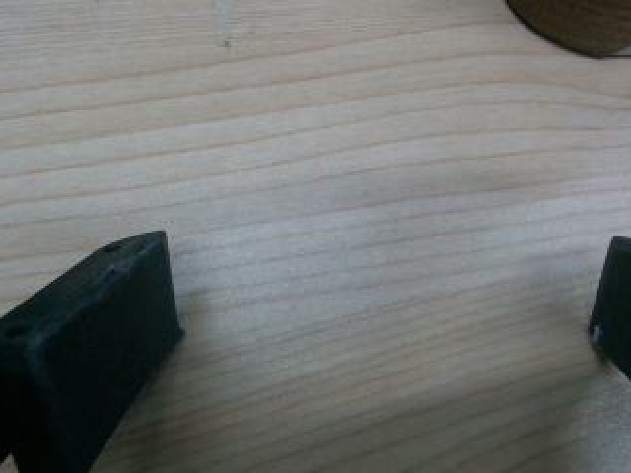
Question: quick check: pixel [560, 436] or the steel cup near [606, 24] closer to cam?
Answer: Pixel [560, 436] sits closer.

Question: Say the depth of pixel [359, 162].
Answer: Pixel [359, 162] sits about 11.4 cm away.

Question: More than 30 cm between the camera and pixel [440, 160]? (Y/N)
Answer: N

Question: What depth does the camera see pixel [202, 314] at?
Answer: 9.9 cm from the camera.

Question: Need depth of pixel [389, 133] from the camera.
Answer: About 11.8 cm from the camera.

